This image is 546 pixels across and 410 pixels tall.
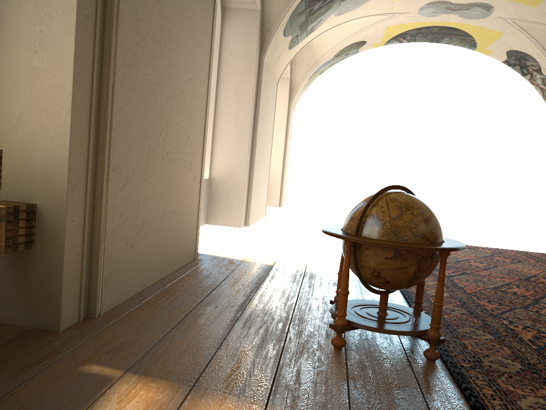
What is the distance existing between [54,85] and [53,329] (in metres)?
1.97

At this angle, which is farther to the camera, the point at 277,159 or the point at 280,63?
the point at 277,159

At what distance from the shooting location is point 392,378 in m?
3.55

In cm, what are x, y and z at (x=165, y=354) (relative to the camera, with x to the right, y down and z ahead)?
(-83, 107, 362)

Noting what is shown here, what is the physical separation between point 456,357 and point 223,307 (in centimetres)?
229

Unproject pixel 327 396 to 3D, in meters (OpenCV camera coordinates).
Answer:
(0.37, 1.22, 3.18)

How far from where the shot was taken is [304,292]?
5887mm

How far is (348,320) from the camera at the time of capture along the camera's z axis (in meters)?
4.10

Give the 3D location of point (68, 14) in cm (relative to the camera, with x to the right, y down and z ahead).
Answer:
(-158, -155, 366)

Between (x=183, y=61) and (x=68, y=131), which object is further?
(x=183, y=61)

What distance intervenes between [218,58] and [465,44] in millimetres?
12724

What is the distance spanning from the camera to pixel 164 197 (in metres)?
5.74

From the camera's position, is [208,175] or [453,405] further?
[208,175]

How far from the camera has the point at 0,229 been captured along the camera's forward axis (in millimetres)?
3426

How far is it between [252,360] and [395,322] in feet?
4.46

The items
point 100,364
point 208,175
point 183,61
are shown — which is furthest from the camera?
point 208,175

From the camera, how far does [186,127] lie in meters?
6.30

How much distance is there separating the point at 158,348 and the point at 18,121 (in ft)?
6.96

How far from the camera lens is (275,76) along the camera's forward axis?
14.1 metres

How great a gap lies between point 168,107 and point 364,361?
358cm

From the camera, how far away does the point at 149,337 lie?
393 cm

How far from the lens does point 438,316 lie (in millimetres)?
3924

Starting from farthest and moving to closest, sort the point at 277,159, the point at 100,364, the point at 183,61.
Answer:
1. the point at 277,159
2. the point at 183,61
3. the point at 100,364
